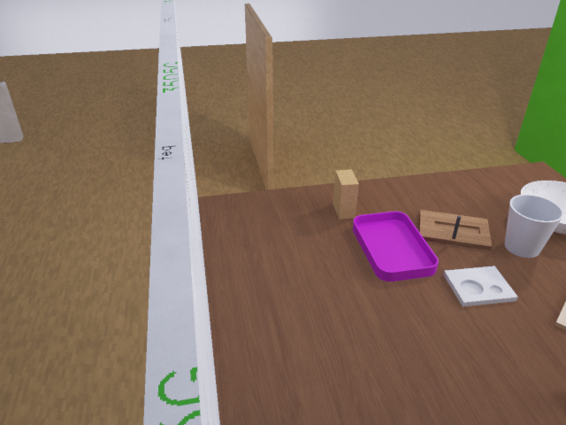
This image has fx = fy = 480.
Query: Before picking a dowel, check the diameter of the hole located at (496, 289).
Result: 2.1 cm.
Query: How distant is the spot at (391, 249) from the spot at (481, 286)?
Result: 17.6 cm.
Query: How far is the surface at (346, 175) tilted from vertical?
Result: 90°.
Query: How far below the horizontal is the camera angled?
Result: 35°.
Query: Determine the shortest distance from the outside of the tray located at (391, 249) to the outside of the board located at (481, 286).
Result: 1.4 cm.
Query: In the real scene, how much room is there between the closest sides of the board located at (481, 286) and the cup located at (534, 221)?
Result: 7.1 cm.
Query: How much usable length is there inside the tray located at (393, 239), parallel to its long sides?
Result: 17.4 cm.
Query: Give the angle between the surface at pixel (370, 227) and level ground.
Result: 1°.
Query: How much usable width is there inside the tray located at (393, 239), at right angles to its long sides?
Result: 11.1 cm.
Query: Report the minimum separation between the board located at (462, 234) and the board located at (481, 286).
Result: 5.9 cm.
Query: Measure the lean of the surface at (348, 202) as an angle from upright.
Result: 0°.
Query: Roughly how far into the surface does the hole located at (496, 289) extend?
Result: 0.6 cm.
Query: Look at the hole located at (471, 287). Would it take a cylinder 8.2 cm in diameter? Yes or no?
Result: No.
